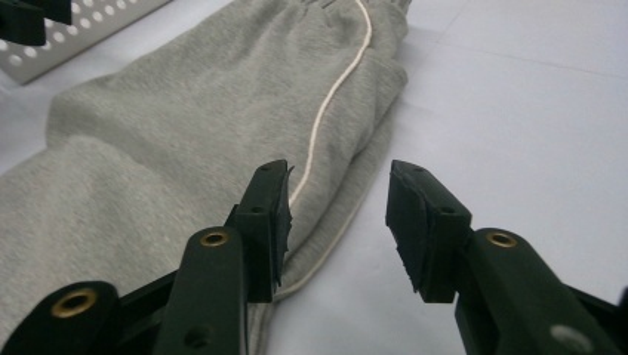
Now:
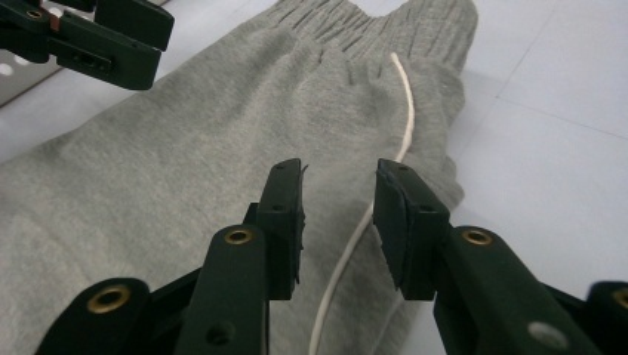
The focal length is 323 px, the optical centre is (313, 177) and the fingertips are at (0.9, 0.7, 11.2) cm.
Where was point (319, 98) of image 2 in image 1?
[305, 35]
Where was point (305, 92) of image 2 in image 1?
[296, 33]
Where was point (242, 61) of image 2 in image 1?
[248, 17]
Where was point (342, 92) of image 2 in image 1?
[323, 28]
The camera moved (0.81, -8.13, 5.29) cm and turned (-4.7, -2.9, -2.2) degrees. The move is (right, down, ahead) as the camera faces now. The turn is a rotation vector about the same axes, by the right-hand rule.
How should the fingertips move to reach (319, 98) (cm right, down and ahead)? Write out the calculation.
In image 1: (305, 35)
Lens distortion: small
Corrected for the turn = (305, 35) rotated by (4.7, 2.9, 2.2) degrees = (328, 2)
Parallax in y = 2 - 98 = -96 px
Pixels from centre = 2 - 177 = -175 px
Depth = (focal length * move down - pixels from centre * move ahead) / parallax = (323 * (-8.13) - (-175) * 5.29) / (-96) = (-2625.99 - (-925.75)) / (-96) = -1700.24 / (-96) = 17.7 cm
Right of the camera = (x - centre x) * depth / focal length = (319 - 313) * 17.7 / 323 = 0.3 cm
Down from the camera = (y - centre y) * depth / focal length = (98 - 177) * 17.7 / 323 = -4.3 cm
Offset = (right, down, depth) - fingertips = (0.3, -4.3, 17.7) - (0.9, 0.7, 11.2) = (-0.6, -5.0, 6.5) cm
Would closing now pinch that exact spot? no
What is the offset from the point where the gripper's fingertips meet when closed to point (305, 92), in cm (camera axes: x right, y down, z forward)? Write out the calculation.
In image 1: (296, 33)
Lens distortion: small
Corrected for the turn = (296, 33) rotated by (4.7, 2.9, 2.2) degrees = (318, 0)
Parallax in y = 0 - 92 = -92 px
Pixels from centre = 0 - 177 = -177 px
Depth = (focal length * move down - pixels from centre * move ahead) / parallax = (323 * (-8.13) - (-177) * 5.29) / (-92) = (-2625.99 - (-936.33)) / (-92) = -1689.66 / (-92) = 18.4 cm
Right of the camera = (x - centre x) * depth / focal length = (305 - 313) * 18.4 / 323 = -0.5 cm
Down from the camera = (y - centre y) * depth / focal length = (92 - 177) * 18.4 / 323 = -4.8 cm
Offset = (right, down, depth) - fingertips = (-0.5, -4.8, 18.4) - (0.9, 0.7, 11.2) = (-1.4, -5.5, 7.2) cm
Would closing now pinch that exact spot? no
